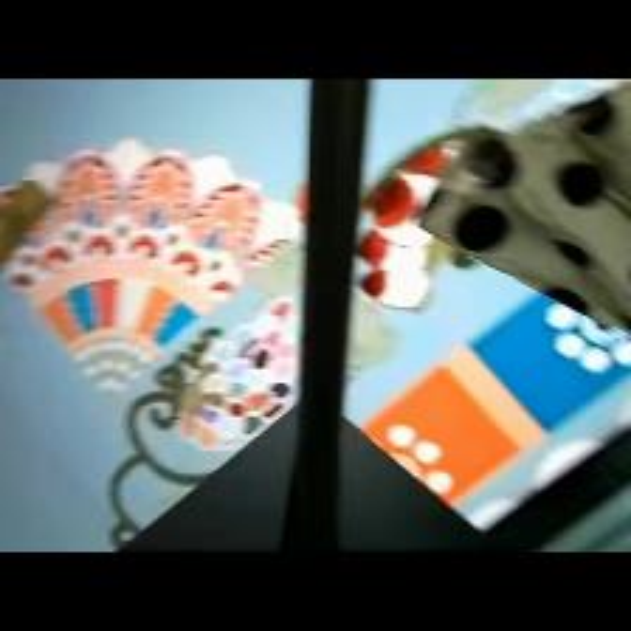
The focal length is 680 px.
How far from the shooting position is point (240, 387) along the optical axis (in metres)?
0.395

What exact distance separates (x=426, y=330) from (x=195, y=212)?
0.145m

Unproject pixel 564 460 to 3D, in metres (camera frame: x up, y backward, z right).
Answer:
(-0.074, -0.372, 0.149)

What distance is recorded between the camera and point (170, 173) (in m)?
0.381

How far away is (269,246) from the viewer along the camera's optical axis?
0.379 metres

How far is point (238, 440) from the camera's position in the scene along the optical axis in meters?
0.400

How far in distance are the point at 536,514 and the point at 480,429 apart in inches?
2.25

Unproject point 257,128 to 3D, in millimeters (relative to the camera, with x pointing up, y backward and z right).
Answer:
(108, -369, -20)

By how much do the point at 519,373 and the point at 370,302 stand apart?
90 millimetres

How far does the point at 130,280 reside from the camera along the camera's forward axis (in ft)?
1.295

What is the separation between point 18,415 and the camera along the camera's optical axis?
42.3 cm

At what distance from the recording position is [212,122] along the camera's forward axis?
0.373m

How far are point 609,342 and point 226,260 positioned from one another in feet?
0.696

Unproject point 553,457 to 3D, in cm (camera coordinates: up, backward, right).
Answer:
(-7.3, -37.3, 14.3)

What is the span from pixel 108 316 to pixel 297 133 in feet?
0.502

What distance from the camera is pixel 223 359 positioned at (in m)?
0.394

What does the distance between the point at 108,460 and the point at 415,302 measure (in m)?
0.209

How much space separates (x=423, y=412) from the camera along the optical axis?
38.0cm
